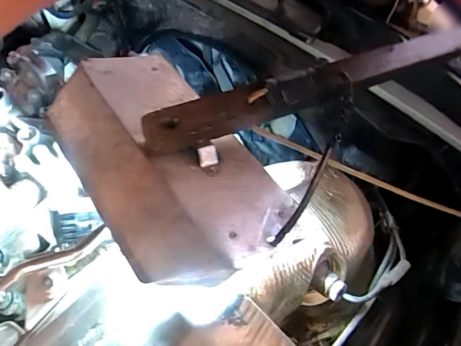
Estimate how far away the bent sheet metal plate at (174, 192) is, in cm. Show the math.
Edge pixels: (76, 69), (244, 266)
Real span: about 20.6 cm
Apparent span = sqrt((244 - 76)^2 + (266 - 69)^2) = 259 px
Focal length: about 400 px
Distance = focal length * real span / apparent span = 400 * 20.6 / 259 = 31.8 cm
